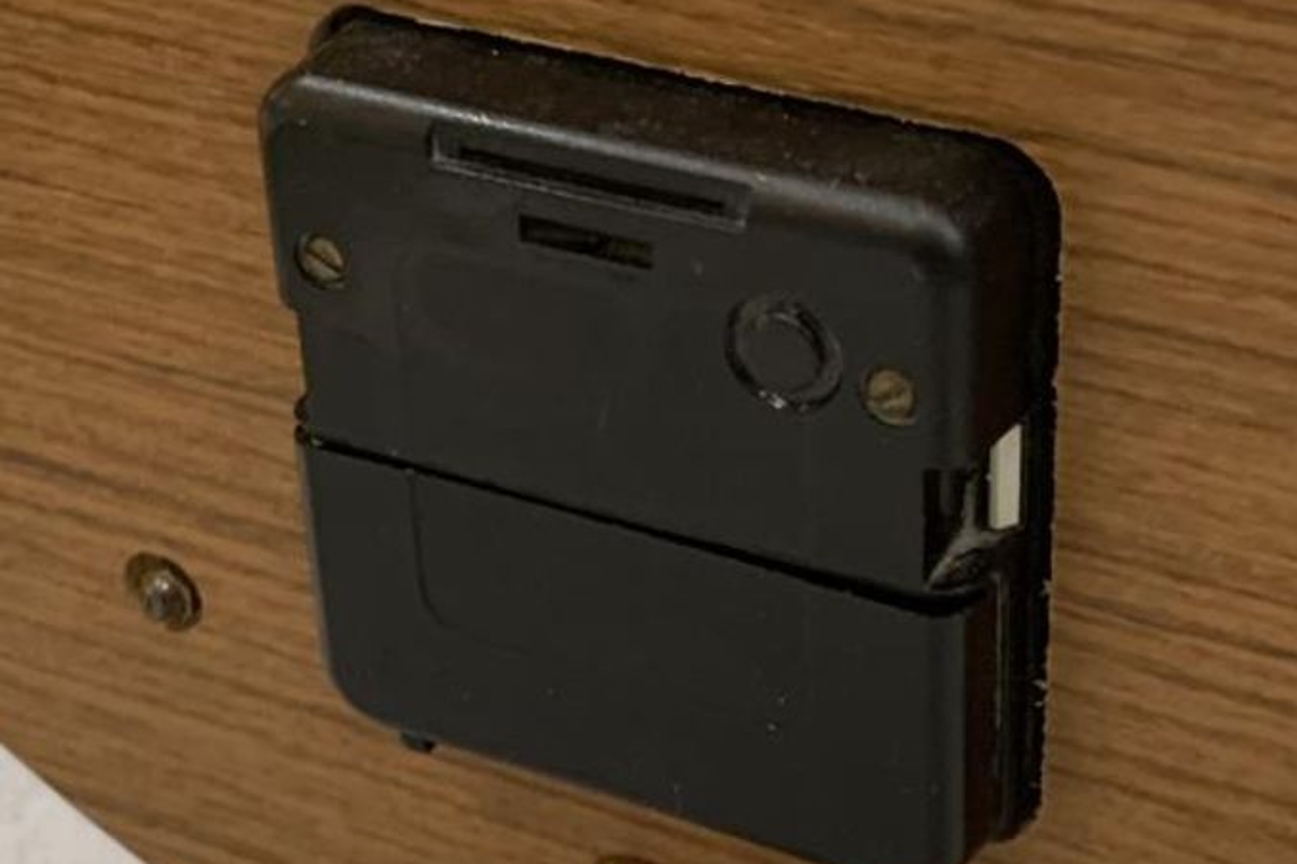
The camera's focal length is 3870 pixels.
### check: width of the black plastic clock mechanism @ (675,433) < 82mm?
Yes

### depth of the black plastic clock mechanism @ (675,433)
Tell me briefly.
I'd estimate 281mm.

